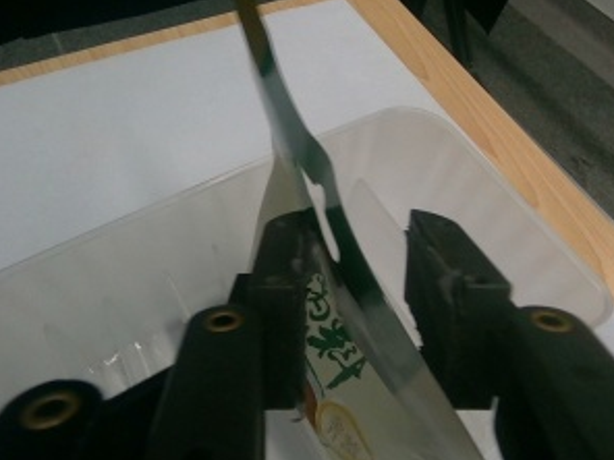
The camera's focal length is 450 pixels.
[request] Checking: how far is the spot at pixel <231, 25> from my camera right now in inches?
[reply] around 14.7 inches
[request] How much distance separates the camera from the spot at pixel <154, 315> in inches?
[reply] around 9.0 inches
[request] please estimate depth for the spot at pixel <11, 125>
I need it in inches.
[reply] around 12.2 inches
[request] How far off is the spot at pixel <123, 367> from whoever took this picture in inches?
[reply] around 9.1 inches
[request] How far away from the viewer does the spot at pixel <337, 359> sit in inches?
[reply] around 6.3 inches
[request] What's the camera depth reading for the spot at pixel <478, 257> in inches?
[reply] around 3.2 inches
